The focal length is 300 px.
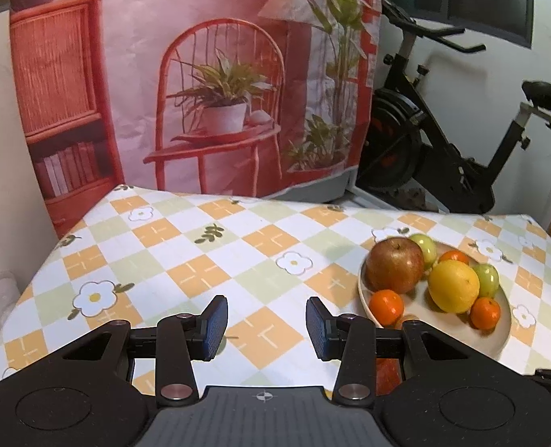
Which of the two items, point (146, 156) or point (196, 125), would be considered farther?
point (196, 125)

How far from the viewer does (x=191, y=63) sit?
663 millimetres

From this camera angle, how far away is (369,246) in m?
0.40

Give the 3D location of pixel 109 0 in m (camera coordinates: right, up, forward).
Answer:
(-0.352, 0.491, 0.446)

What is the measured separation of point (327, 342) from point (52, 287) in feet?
1.14

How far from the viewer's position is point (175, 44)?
61.0 cm

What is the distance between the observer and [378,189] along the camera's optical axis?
143.7cm

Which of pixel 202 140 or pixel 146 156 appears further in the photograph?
pixel 202 140

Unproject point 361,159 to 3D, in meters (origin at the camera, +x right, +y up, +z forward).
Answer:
(0.428, 0.321, 1.435)

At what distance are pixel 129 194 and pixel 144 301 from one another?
0.27 m

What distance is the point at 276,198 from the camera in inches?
43.98

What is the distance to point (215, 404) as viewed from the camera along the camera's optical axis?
0.184 feet

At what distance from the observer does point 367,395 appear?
0.06 meters

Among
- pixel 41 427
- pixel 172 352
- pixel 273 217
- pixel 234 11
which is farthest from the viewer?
pixel 234 11

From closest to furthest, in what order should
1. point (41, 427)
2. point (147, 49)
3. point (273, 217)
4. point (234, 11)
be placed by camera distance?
1. point (41, 427)
2. point (273, 217)
3. point (147, 49)
4. point (234, 11)

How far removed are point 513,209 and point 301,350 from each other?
1.46m

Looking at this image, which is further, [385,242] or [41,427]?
[385,242]

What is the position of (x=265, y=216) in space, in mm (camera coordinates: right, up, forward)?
(-16, 11, 449)

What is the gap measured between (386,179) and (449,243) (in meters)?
1.04

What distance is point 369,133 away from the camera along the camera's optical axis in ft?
4.46

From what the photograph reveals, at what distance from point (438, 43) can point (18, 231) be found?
6.400ft

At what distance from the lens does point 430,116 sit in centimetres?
111.6

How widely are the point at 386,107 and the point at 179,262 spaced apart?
1211 mm
